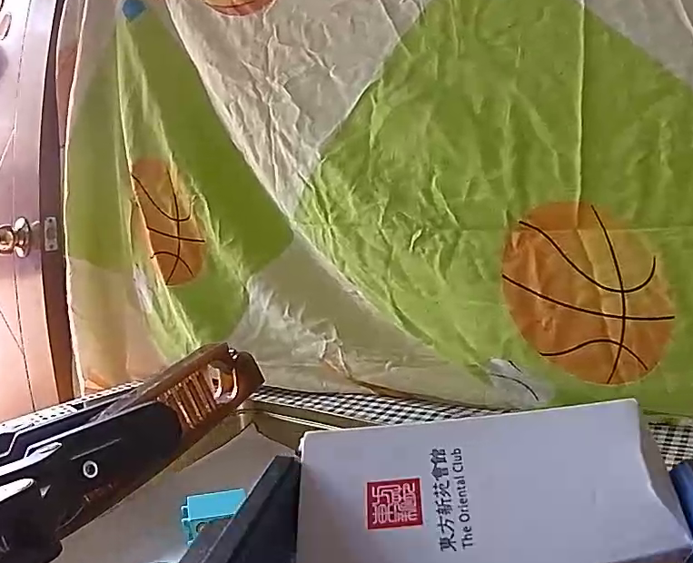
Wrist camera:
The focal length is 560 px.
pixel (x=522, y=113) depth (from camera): 45.8 cm
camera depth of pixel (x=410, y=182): 52.0 cm
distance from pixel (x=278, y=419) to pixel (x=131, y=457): 30.3 cm
